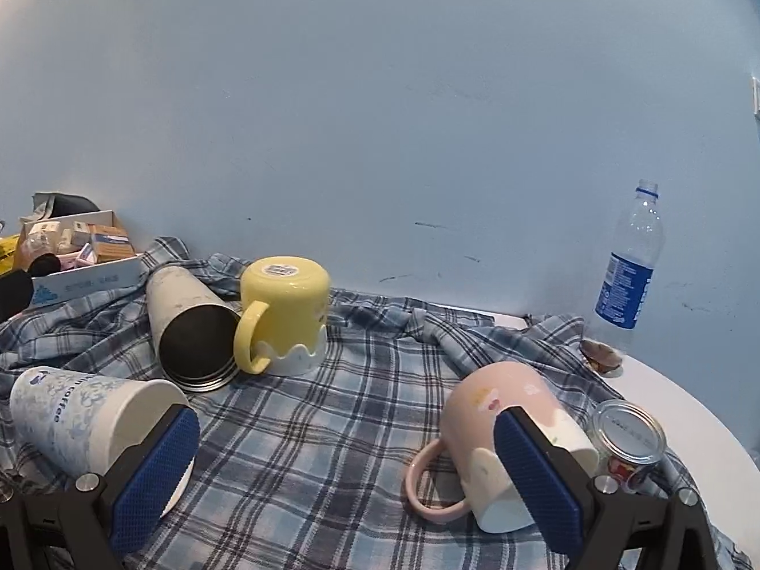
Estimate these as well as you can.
Q1. If the arm adds an item to the left end of the row formed by the pink mug located at x=495, y=387 and the paper cup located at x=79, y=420, which one does it go next to, the pink mug located at x=495, y=387 or the paper cup?
A) the paper cup B) the pink mug
A1. A

Q2. Sweeping the paper cup farther from the yellow mug located at x=280, y=338: fingers go on which side of the paper cup, left or right, in the camera view?
A) left B) right
A2. B

Q3. A shout from the camera bounces off each object. Which of the yellow mug located at x=280, y=338 or the paper cup sends its echo back quicker?
A) the yellow mug B) the paper cup
A3. B

Q4. If the yellow mug located at x=280, y=338 were put where the paper cup is and the paper cup where the yellow mug located at x=280, y=338 is, would the paper cup be moving toward the camera?
A) yes B) no
A4. B

Q5. With the origin at the pink mug located at x=495, y=387 and x increasing to the right in the image, is the yellow mug located at x=280, y=338's x coordinate negative or positive?
A) positive B) negative
A5. B

